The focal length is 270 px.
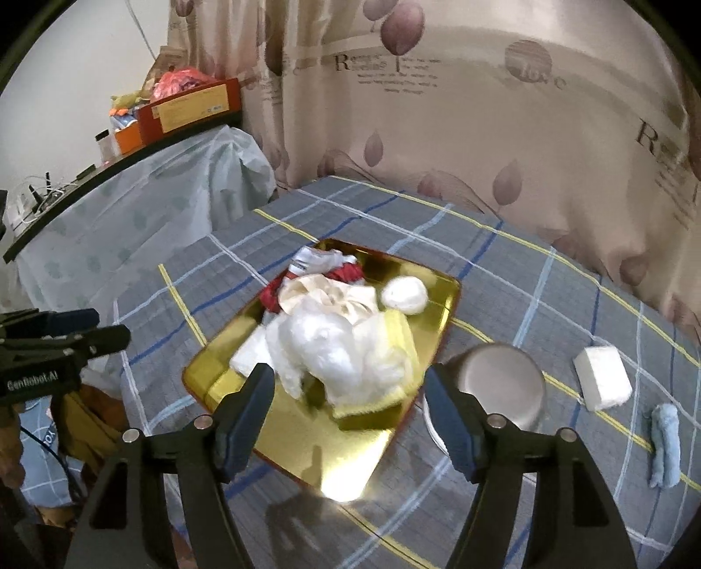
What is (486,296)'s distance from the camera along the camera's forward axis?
31.3 centimetres

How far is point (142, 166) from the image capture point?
1.808ft

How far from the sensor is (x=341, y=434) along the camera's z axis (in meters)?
0.21

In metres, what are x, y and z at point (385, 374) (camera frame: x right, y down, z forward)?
(0.024, 0.050, 0.169)

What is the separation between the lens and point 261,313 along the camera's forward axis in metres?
0.27

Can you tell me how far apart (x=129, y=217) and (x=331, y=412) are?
0.82 metres

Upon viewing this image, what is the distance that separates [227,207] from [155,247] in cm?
28.3

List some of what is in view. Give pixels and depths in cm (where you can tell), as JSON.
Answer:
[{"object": "white sponge", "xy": [603, 383]}, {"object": "blue cloth", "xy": [664, 442]}, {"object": "gold tray", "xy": [351, 455], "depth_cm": 19.2}, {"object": "ball", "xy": [405, 294], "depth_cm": 28.2}, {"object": "cream cloth", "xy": [329, 298]}, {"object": "steel cup", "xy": [500, 385], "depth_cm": 18.6}]

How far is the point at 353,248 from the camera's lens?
0.32 m

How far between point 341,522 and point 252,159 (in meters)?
0.95

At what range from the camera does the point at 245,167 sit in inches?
31.37

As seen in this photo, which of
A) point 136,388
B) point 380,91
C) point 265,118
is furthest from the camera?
point 265,118

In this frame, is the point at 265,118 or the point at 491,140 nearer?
the point at 491,140

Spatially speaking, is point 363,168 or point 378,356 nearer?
point 378,356

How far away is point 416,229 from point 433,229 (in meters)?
0.03

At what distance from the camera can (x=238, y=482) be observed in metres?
0.17

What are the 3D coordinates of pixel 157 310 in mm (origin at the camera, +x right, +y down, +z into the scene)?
(-275, 19, 316)

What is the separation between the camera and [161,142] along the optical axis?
57.0 cm
